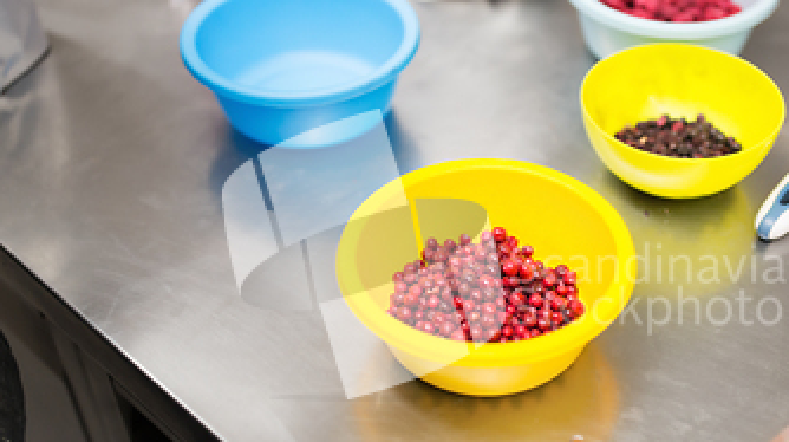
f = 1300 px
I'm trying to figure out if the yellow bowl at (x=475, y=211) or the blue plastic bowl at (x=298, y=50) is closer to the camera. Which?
the yellow bowl
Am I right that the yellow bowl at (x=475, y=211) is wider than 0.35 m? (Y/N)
N
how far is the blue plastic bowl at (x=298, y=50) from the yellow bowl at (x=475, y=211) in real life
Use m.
0.240 m
